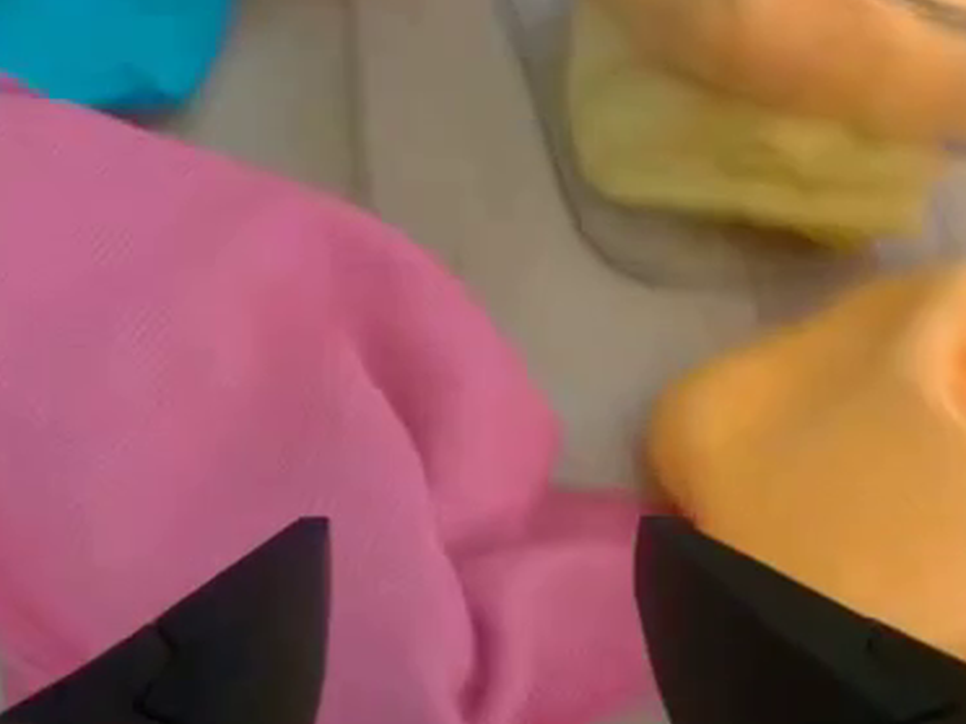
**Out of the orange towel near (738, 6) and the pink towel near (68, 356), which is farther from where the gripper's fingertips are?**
The orange towel

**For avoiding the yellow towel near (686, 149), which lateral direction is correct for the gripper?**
Left

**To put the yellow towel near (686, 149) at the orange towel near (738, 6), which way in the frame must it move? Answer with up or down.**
Up

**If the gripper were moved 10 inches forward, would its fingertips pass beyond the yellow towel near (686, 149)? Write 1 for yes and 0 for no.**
1

